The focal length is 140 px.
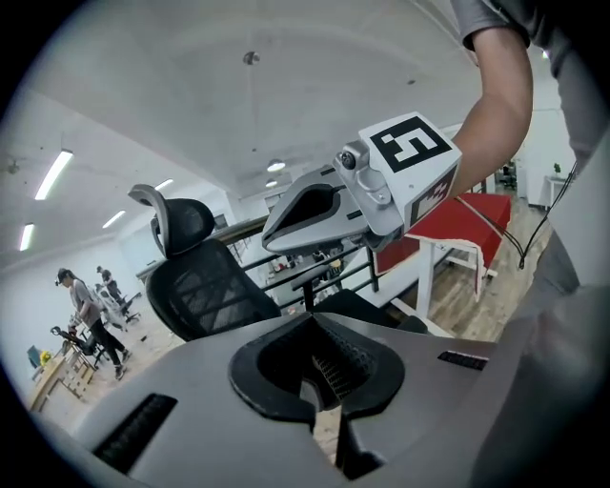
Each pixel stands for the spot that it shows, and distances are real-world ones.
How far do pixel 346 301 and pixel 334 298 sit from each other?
0.303ft

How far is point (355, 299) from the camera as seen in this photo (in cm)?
92.7

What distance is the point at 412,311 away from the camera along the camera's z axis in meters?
1.08

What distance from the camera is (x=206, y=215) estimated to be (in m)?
0.53

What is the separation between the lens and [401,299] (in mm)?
1260

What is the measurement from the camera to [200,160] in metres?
2.22

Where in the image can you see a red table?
(466, 213)

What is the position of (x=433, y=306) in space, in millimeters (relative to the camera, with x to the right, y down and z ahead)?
(1189, 624, 1086)

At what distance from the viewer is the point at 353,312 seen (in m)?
0.84

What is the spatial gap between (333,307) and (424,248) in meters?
0.71

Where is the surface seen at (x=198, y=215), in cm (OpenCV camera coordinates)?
(-44.7, -10.6, 49.1)

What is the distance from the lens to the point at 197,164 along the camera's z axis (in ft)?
7.19

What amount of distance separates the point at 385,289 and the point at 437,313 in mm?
582

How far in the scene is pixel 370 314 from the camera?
0.79 metres

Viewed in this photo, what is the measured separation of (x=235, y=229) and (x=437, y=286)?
2.01m
